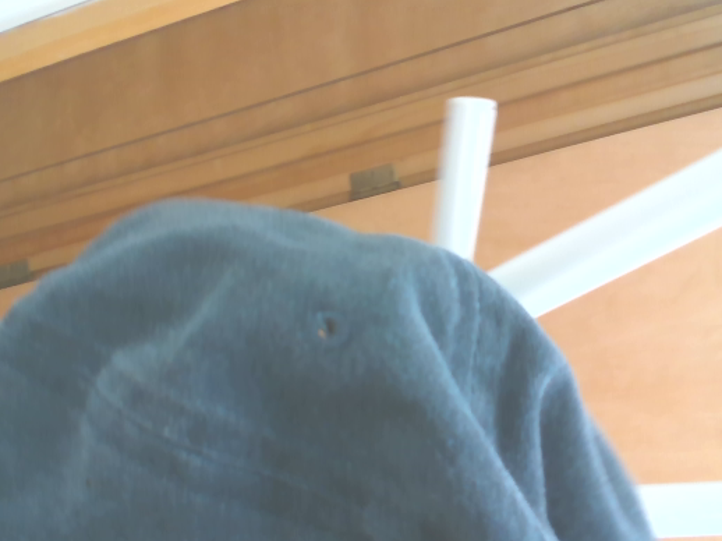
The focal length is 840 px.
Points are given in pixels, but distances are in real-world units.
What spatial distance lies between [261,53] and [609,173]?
688mm

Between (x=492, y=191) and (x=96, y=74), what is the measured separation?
0.861 metres

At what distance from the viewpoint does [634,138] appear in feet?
4.501

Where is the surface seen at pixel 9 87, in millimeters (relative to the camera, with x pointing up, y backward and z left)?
(390, -1795, 747)

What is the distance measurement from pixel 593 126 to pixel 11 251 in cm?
117.9

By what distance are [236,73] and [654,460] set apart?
1.025 metres

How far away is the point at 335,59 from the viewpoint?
1573mm

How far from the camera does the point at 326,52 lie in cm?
157.8

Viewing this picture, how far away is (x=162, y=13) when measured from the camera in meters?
0.575

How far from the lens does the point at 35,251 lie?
1.743 meters

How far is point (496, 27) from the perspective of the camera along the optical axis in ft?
4.857

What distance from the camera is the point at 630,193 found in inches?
54.00

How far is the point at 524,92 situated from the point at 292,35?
45.7 cm

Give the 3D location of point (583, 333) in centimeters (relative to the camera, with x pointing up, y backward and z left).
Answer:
(-10.6, -142.3, -37.0)

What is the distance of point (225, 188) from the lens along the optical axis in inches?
64.35

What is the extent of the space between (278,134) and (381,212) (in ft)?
0.878

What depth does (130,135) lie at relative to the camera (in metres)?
1.705

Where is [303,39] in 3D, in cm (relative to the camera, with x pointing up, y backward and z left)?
(43.4, -159.4, 10.9)
